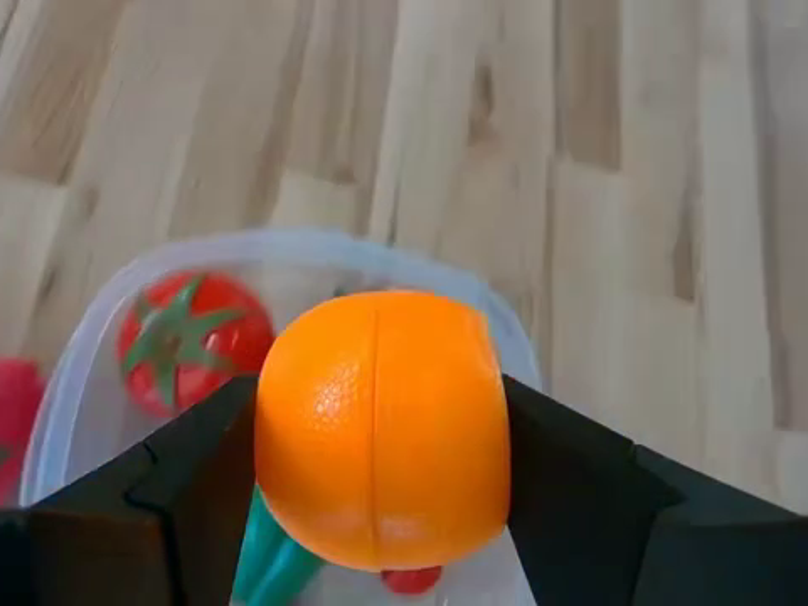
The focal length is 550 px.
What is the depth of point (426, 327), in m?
0.09
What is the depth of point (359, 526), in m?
0.09
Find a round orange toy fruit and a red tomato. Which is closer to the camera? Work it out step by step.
Round orange toy fruit: pixel (381, 401), depth: about 8.5 cm
Red tomato: pixel (197, 335), depth: about 17.6 cm
Comparison: 8.5 < 17.6
Answer: round orange toy fruit
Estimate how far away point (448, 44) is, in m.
0.29
